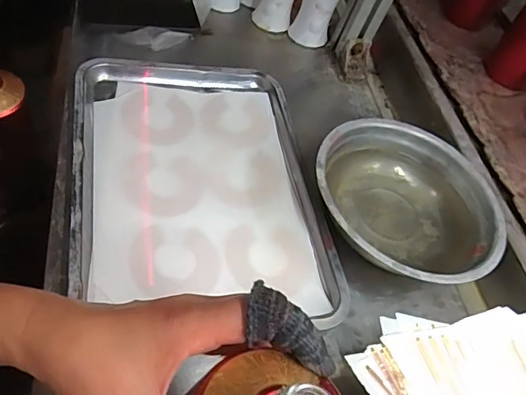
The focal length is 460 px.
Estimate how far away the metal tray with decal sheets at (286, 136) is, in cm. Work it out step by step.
Opposite edges: (68, 275), (346, 276)
True size ≈ 29.7 cm
Size in the image = sqrt((346 - 68)^2 + (276 - 275)^2) = 278 px
Depth = focal length * true size / size in the image = 460 * 29.7 / 278 = 49.1 cm
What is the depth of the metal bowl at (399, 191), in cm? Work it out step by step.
Opposite edges: (323, 200), (498, 200)
True size ≈ 18.5 cm
Size in the image = 498 - 323 = 175 px
Depth = focal length * true size / size in the image = 460 * 18.5 / 175 = 48.6 cm
